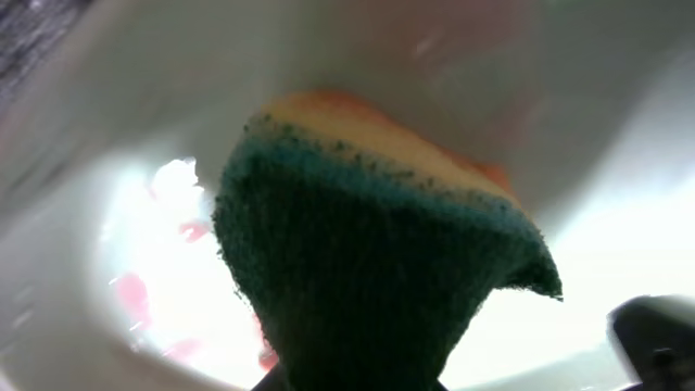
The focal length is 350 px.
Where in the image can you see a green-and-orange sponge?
[369,270]

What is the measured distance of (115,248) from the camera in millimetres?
71

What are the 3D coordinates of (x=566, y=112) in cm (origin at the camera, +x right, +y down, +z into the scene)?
(4.2, -1.6, 6.8)

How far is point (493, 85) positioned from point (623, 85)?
0.025 metres

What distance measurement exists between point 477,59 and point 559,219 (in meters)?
0.051

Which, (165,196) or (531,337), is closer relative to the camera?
(165,196)

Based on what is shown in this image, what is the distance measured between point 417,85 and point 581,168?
0.044 metres

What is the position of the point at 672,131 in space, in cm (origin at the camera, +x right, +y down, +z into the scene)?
(6.8, -1.4, 7.3)

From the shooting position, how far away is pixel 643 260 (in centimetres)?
10.5

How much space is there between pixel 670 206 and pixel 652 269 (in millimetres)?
32

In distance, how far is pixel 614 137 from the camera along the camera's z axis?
7.2 cm

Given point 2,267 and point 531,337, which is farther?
point 531,337

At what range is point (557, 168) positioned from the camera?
0.255ft

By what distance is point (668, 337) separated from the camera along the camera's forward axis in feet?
0.380

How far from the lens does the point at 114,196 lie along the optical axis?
6.3cm

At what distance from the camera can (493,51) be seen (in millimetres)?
60

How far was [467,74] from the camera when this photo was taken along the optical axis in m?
0.063

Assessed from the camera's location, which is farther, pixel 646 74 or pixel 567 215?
pixel 567 215
